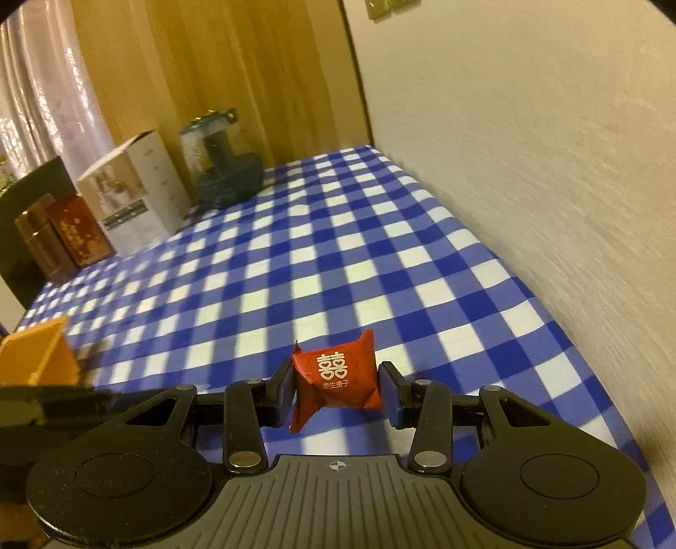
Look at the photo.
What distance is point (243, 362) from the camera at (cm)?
25.8 cm

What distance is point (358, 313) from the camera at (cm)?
27.0 cm

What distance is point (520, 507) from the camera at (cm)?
3.9 cm

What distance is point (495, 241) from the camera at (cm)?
28.3 cm

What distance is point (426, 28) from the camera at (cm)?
23.1 cm

